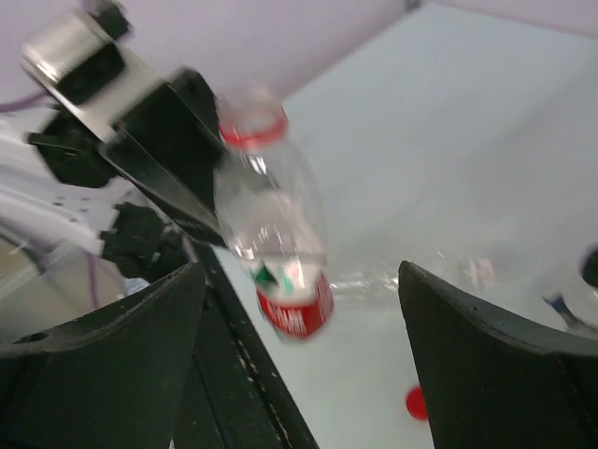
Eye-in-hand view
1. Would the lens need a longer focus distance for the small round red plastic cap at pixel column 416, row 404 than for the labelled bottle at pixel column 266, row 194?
yes
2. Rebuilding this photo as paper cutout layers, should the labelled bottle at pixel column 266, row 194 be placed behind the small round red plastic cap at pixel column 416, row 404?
no
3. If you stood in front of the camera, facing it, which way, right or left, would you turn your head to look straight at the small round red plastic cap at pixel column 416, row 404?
left
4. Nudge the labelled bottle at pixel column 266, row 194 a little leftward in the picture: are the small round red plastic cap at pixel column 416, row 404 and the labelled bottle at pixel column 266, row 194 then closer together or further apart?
further apart
